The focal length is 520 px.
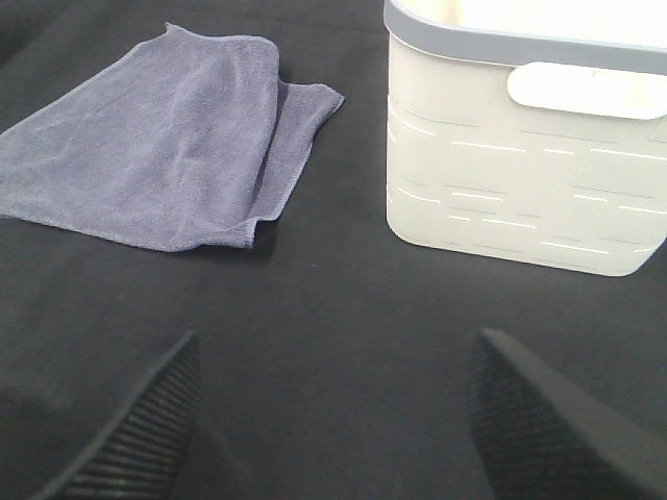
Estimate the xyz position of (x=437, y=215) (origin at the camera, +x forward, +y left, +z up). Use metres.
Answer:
(0.411, -0.082, 0.013)

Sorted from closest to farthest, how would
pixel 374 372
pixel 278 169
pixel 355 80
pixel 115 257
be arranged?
pixel 374 372 → pixel 115 257 → pixel 278 169 → pixel 355 80

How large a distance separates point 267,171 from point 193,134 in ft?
0.303

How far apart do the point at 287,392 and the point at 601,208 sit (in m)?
0.256

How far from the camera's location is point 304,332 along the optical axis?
399mm

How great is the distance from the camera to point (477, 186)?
1.231ft

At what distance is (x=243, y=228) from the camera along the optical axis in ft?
1.391

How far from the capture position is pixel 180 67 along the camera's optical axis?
24.61 inches

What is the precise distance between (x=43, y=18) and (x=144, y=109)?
26.2cm

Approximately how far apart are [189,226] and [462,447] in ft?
0.906

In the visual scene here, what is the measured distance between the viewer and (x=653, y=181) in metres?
0.338

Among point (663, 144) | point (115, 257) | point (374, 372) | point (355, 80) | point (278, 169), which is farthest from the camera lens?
point (355, 80)

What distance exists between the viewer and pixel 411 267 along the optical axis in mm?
439

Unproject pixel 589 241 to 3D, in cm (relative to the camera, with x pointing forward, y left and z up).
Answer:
(40.0, -19.4, -0.7)

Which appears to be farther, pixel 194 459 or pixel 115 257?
pixel 115 257

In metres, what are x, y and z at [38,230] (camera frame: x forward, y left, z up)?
(0.463, 0.260, 0.001)

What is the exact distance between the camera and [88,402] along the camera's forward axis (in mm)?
364

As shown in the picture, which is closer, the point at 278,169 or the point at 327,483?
the point at 327,483

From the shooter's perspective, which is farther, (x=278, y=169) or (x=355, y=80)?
(x=355, y=80)

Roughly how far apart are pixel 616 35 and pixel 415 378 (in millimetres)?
337

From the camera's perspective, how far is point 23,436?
0.348 meters

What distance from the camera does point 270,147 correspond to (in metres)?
0.538

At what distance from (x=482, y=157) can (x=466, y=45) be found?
3.55 inches
